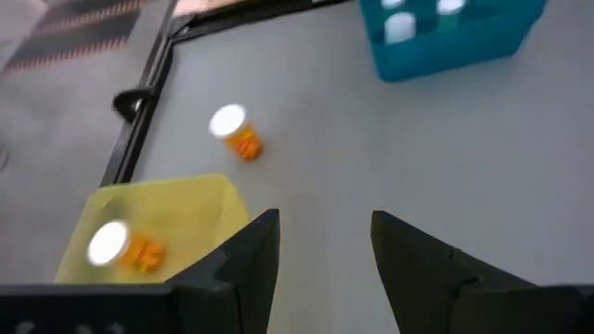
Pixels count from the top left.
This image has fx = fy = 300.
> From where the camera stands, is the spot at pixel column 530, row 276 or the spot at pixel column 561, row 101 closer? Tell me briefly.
The spot at pixel column 530, row 276 is the nearer one.
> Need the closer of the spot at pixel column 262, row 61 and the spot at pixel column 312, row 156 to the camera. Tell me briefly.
The spot at pixel column 312, row 156 sits closer.
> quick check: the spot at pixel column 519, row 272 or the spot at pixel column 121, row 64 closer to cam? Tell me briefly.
The spot at pixel column 519, row 272, it seems.
